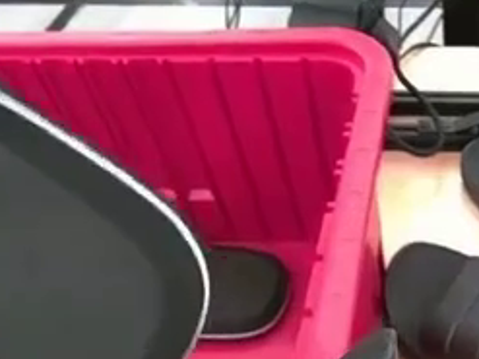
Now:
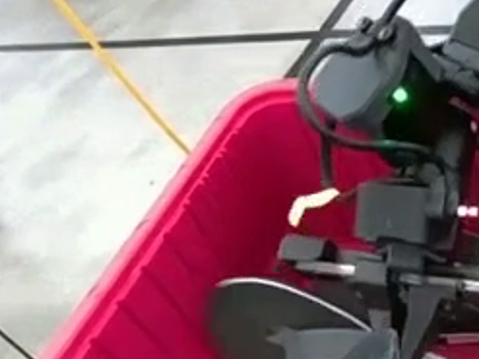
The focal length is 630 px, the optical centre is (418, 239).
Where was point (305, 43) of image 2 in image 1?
[59, 8]
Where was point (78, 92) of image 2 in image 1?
out of view
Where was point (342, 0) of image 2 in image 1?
out of view
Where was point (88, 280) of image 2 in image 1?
out of view
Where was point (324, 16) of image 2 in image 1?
out of view
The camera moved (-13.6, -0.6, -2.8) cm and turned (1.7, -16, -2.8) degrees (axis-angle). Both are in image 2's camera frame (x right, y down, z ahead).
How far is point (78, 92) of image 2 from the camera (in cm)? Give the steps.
In image 1: out of view, so can't triangulate
Depth ≈ 291.5 cm
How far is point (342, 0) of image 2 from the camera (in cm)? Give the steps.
In image 1: out of view, so can't triangulate
Depth ≈ 298.3 cm
